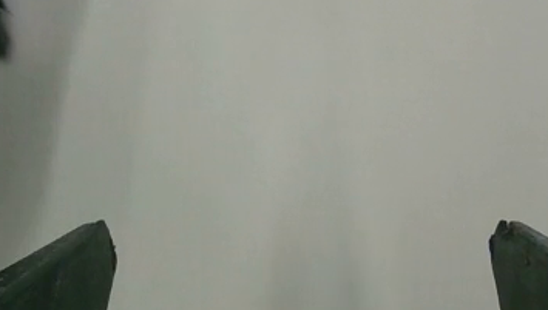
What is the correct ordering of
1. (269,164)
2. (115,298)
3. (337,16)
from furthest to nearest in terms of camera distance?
(337,16), (269,164), (115,298)

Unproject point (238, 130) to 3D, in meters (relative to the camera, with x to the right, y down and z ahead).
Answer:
(-0.016, -0.012, 0.314)

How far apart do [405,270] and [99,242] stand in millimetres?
179

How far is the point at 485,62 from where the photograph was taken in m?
0.341

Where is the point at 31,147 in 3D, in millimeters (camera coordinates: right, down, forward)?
(-107, -3, 302)

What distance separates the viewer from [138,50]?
328 millimetres

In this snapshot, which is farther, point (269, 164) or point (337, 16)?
point (337, 16)

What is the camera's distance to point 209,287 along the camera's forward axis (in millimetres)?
282

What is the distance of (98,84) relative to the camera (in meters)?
0.318

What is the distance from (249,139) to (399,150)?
71 mm

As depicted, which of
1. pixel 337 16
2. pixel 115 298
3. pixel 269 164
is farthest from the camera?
pixel 337 16

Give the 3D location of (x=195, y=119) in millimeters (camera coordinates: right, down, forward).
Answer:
(-36, -17, 315)

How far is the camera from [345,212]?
0.986 feet

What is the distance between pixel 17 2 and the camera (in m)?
0.334

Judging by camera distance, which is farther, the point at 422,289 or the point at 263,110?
the point at 263,110

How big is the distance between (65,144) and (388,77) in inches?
6.18

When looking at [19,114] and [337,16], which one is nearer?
[19,114]

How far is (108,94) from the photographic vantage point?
1.039 ft

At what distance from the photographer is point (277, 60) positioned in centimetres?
33.2

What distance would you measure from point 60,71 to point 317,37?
125 millimetres

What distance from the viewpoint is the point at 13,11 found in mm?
331

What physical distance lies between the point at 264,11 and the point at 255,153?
0.081m

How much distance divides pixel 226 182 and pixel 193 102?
44 millimetres
